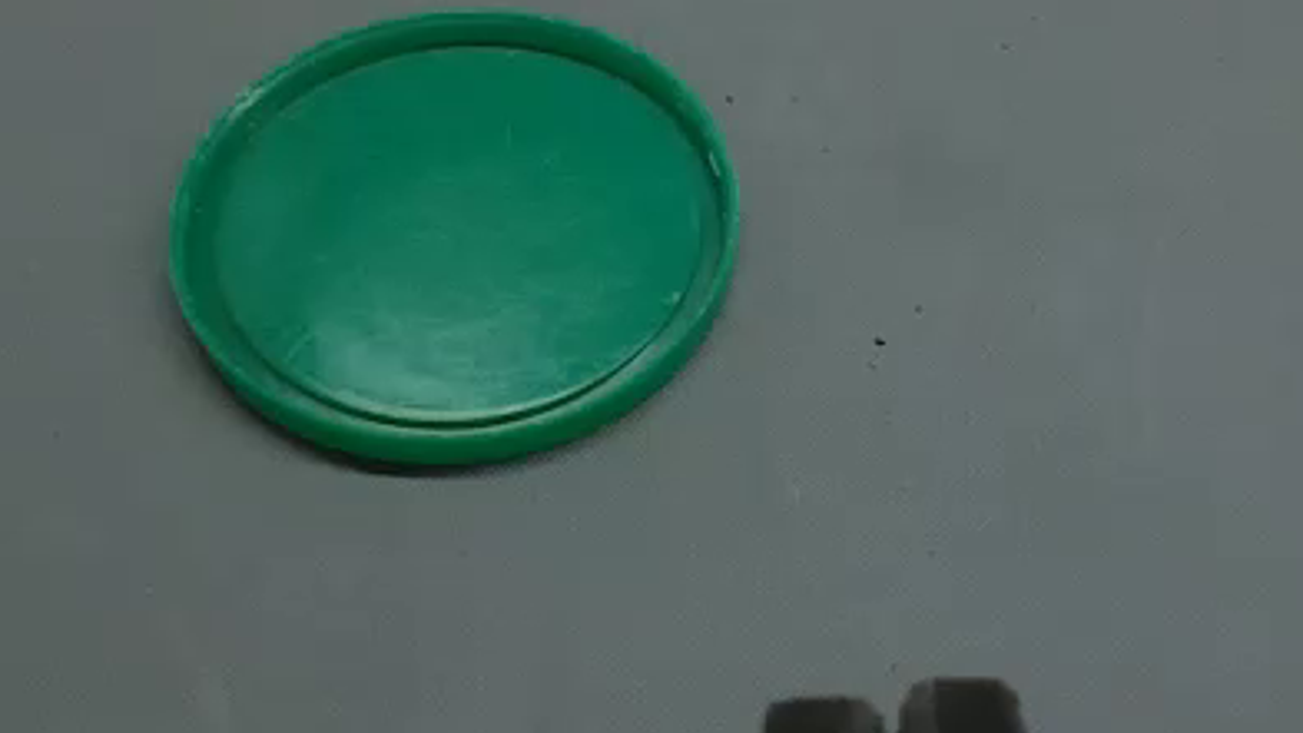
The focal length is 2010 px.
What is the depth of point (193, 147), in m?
0.332
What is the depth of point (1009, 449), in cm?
29.4
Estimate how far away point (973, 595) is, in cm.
27.9
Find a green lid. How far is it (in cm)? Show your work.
Position in the image: (455, 227)
Edge pixels: (174, 238), (734, 238)
Apparent size = 734 − 174 = 560 px
True size ≈ 8.5 cm
Depth = focal length × true size ÷ apparent size = 2010 × 8.5 ÷ 560 = 30.5 cm
